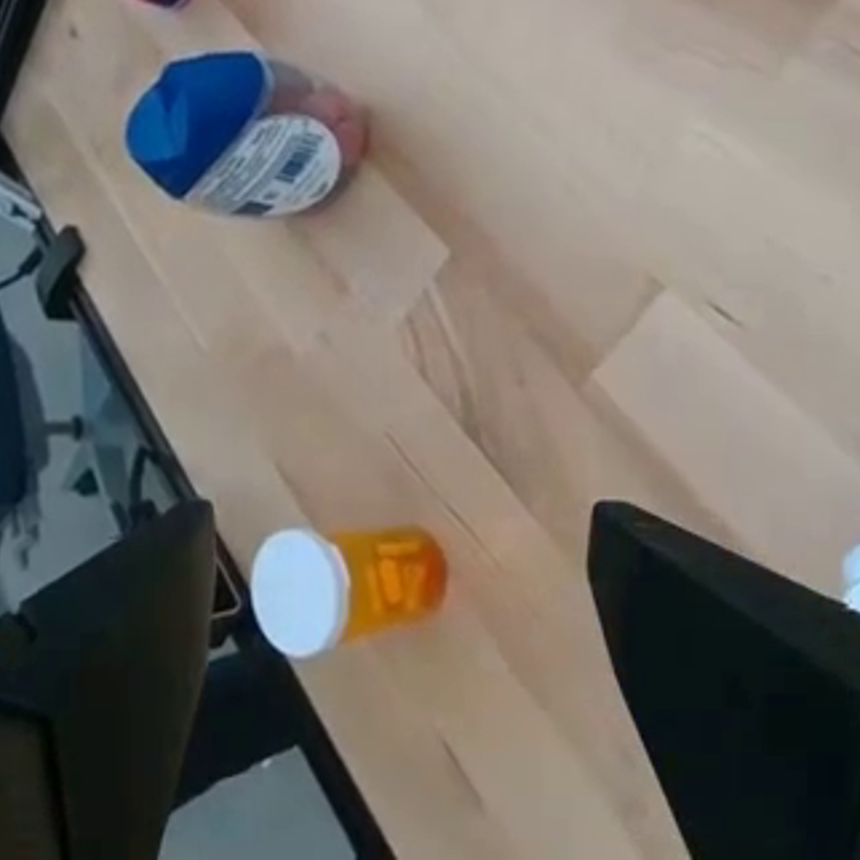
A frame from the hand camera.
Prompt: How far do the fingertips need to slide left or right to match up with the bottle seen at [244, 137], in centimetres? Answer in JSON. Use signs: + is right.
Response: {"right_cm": -4.5}

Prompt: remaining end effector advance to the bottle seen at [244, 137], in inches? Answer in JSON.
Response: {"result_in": 10.1}

